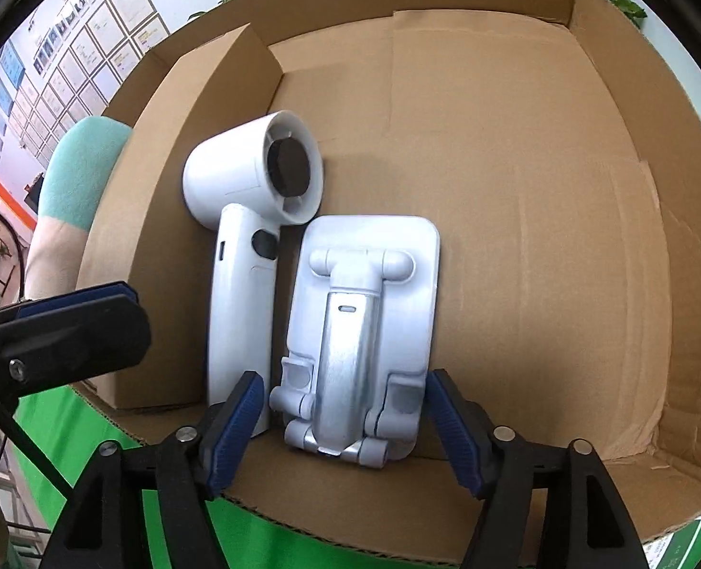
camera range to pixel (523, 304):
10.6cm
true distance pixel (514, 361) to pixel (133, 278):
16.3cm
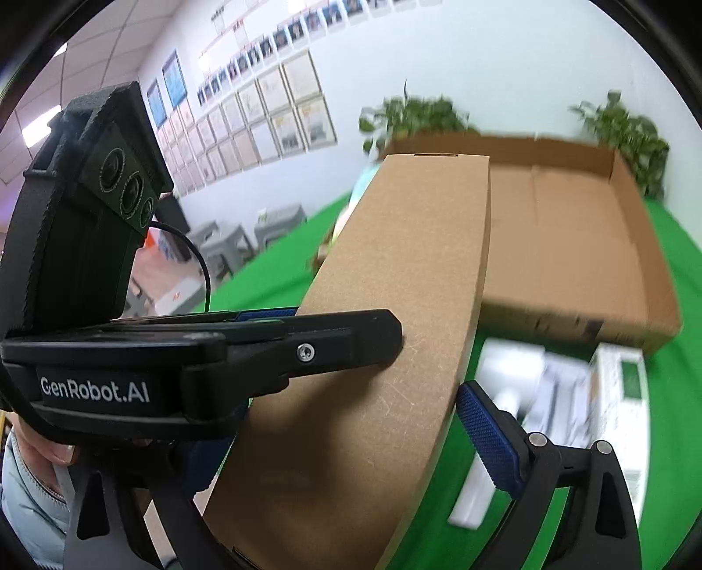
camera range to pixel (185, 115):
169.5cm
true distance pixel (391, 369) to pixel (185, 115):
288.7cm
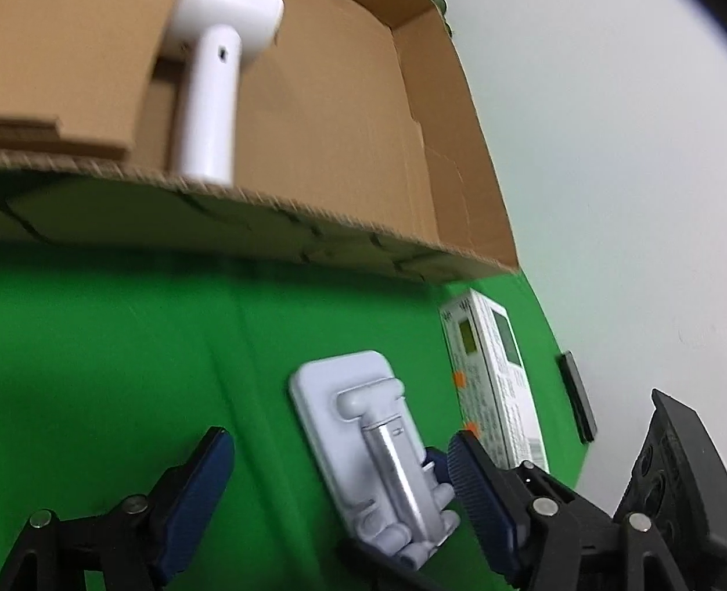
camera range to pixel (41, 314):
8.4cm
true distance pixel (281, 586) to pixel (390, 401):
9.9cm
